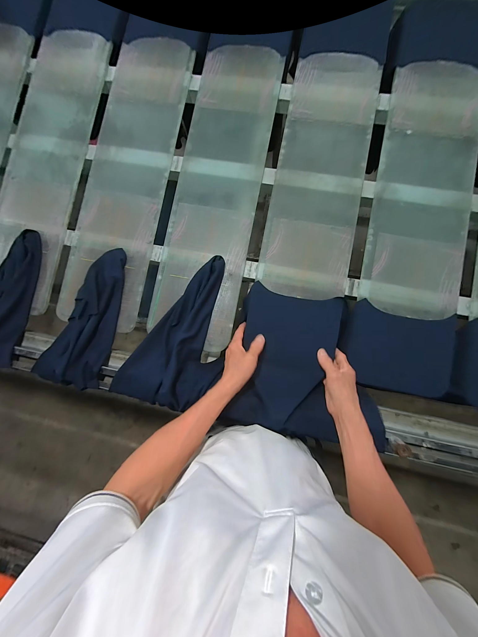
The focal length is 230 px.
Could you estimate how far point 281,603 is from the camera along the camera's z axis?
0.152m

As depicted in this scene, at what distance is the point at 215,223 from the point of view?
548 millimetres

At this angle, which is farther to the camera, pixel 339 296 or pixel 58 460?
pixel 58 460

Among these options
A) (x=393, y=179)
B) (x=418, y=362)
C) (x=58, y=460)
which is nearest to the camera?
(x=418, y=362)

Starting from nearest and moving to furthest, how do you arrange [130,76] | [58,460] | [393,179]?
[393,179], [130,76], [58,460]

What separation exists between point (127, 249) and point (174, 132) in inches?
12.64

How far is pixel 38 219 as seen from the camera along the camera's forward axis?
22.90 inches

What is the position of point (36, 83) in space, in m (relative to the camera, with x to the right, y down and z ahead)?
(-0.546, -0.636, 0.627)

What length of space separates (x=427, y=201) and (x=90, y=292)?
2.571 ft

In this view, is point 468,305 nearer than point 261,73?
Yes

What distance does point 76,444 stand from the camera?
4.355 ft

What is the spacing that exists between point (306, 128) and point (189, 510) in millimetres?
741

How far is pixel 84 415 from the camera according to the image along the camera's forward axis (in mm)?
1347

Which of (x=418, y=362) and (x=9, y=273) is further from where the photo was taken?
(x=9, y=273)

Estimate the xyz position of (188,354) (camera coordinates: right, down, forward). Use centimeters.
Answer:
(-11.0, 7.9, 50.6)

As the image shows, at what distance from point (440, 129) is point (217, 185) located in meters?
0.523

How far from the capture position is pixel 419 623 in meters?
0.170

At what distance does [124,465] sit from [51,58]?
1018 millimetres

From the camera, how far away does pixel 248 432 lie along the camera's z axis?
40.6 centimetres

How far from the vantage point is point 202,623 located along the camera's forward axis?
0.463 ft

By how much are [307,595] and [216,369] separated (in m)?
0.387

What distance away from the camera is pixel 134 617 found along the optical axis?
0.148 m

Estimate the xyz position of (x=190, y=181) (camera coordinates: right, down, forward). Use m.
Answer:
(-0.118, -0.332, 0.562)
